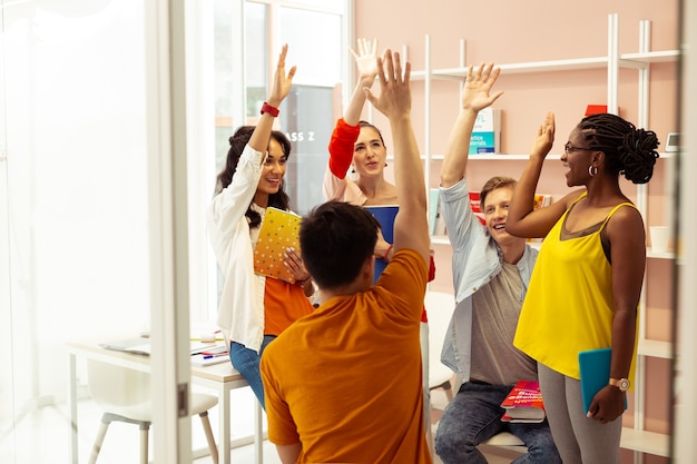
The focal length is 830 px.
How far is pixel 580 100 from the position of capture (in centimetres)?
403

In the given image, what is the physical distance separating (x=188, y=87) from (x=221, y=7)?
1.74ft

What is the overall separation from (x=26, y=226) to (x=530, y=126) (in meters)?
2.73

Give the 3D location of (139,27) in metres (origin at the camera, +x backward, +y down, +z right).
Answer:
(-1.75, -0.43, -0.44)

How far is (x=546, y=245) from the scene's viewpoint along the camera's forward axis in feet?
7.78

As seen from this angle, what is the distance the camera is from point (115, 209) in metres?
1.87

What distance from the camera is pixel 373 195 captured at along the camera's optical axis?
9.78 ft

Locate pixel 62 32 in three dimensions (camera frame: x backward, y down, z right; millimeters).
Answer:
(-1983, -476, -682)

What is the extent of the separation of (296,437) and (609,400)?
859 mm

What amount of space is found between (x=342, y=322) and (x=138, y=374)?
47cm

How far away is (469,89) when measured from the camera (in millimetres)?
2539

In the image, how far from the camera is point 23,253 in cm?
222

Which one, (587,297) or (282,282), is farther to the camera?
(282,282)

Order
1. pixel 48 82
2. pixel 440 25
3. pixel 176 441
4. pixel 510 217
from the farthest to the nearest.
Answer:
1. pixel 440 25
2. pixel 510 217
3. pixel 48 82
4. pixel 176 441

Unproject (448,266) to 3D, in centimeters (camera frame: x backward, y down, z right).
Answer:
(-456, 19, 55)

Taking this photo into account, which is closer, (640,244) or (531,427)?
(640,244)

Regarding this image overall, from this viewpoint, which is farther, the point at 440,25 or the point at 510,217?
the point at 440,25

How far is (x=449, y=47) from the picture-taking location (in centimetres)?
454

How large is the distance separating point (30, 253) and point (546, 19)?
9.47 feet

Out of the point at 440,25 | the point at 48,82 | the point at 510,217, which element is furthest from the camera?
the point at 440,25

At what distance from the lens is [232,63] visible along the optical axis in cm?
497

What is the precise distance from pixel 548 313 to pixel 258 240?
98 centimetres

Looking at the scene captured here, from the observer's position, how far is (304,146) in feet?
17.7
